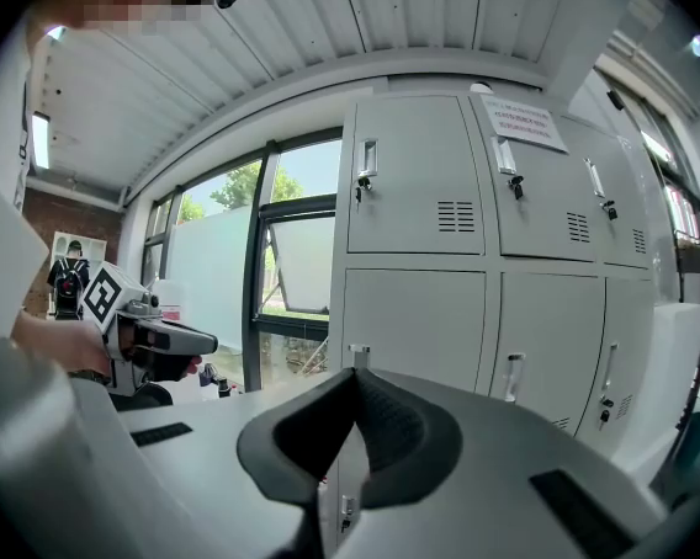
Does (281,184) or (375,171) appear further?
(281,184)

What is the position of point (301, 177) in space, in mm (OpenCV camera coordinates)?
(-400, -830, 1380)

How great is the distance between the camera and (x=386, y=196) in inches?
13.99

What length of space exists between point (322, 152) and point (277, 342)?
5.197 feet

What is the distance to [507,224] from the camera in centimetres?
28.2

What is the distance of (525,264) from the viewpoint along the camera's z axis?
0.272m

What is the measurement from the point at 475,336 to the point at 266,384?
1656 mm

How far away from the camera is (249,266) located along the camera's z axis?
1.311 meters

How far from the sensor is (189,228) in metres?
1.791

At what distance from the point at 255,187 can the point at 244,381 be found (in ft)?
5.202

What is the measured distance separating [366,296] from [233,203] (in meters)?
1.829

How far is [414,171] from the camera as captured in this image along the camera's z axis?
341 millimetres

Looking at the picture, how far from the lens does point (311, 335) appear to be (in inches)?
48.06

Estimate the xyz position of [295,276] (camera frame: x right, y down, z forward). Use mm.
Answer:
(-404, -22, 1340)

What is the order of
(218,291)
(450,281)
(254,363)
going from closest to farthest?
(450,281)
(254,363)
(218,291)

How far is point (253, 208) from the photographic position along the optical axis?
1341 mm

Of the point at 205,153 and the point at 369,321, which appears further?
the point at 205,153
